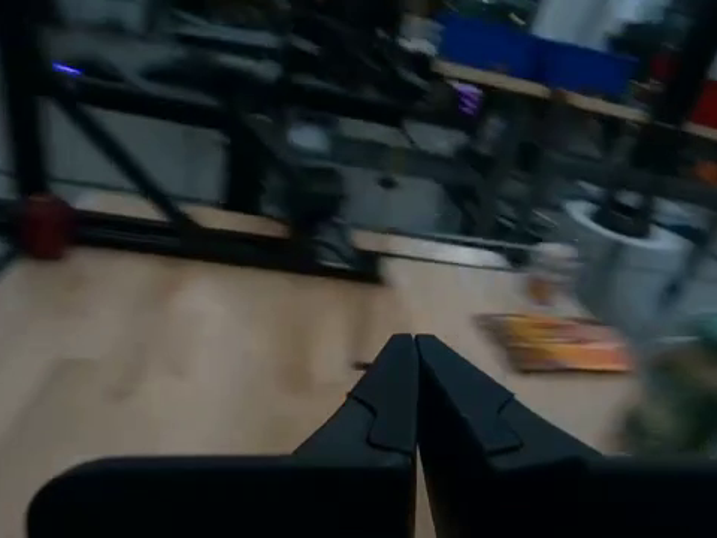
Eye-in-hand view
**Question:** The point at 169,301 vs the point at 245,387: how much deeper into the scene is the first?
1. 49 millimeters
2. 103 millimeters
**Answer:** 2. 103 millimeters

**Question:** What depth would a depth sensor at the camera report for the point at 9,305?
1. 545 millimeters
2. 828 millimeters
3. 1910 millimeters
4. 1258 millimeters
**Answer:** 1. 545 millimeters

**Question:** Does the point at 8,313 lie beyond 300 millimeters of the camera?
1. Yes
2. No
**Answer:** 1. Yes

